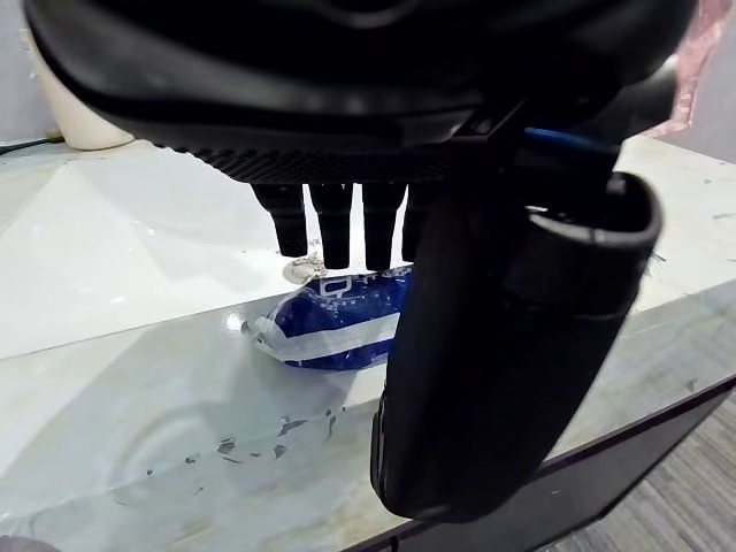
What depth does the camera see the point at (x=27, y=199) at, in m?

0.286 m

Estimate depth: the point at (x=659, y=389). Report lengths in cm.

23.6 cm

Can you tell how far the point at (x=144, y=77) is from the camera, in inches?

1.7 in

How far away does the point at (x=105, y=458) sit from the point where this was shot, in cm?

11.1 cm

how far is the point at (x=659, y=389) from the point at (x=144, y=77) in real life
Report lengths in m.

0.301 m

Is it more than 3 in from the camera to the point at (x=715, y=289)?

yes

